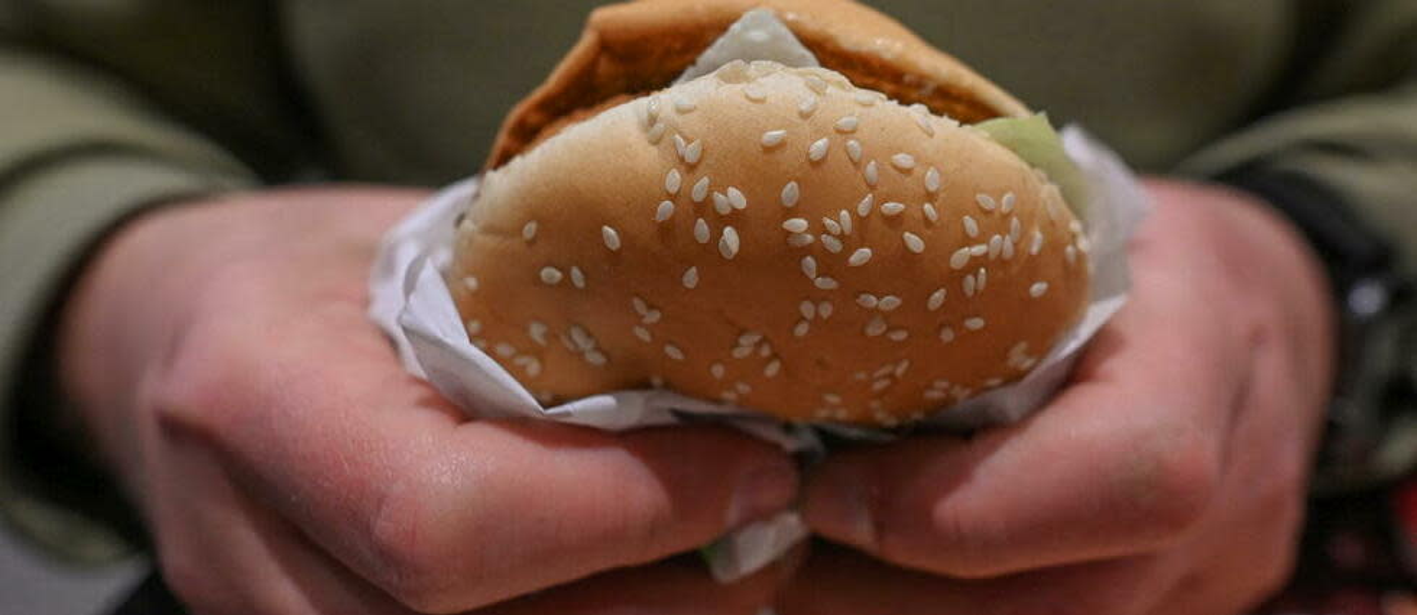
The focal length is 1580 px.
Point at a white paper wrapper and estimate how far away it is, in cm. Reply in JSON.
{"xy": [752, 544], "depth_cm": 31.5}
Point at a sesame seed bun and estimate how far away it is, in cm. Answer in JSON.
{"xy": [769, 253], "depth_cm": 26.8}
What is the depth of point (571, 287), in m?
0.281
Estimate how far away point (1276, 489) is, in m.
0.373
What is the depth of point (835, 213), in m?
0.265
